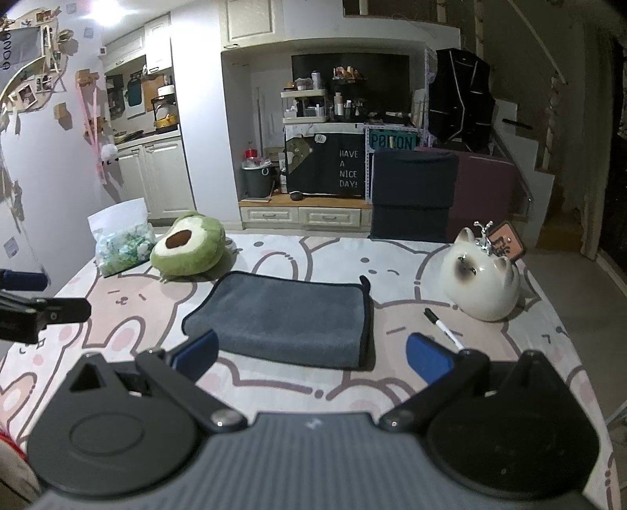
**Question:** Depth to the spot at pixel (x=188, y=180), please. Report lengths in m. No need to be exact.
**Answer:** 2.28m

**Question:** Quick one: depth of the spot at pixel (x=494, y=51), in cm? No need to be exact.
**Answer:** 130cm

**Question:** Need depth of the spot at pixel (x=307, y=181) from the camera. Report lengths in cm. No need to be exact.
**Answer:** 223cm

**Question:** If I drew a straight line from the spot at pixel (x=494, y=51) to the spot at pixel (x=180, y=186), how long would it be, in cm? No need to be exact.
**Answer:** 275cm

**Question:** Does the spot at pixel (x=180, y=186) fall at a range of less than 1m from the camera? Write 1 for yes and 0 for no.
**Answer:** 0

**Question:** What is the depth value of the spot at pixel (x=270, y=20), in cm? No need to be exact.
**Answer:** 144cm

